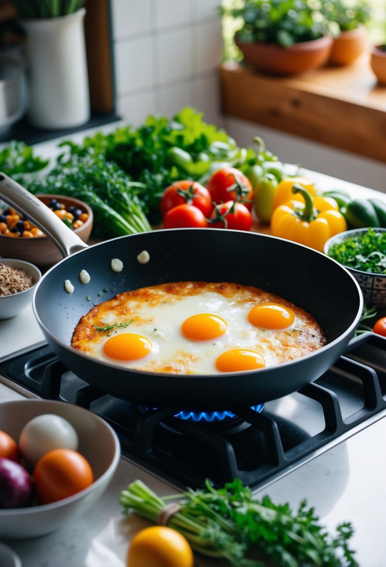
Input: The spot at pixel (257, 462) is how far from the camera? Roughly is fine. Tell me briefly.
Output: 100 cm, roughly.
Input: camera to the white vase longer than camera to the yellow bell pepper seen at (308, 220)? True or false?
Output: True
Input: Tell me the distance between the camera and the spot at pixel (175, 480). Roughly is fine. Tell me briefly.
Output: 97 cm from the camera.
Input: how far away is the spot at pixel (123, 112) from the camera in this shot
Roughly is fine. Tell me briefly.
Output: Close to 199 cm.
Input: How far is the spot at pixel (308, 159) from where the picture was taken? Roughly is fine. Tell me briefly.
Output: Looks like 208 cm.
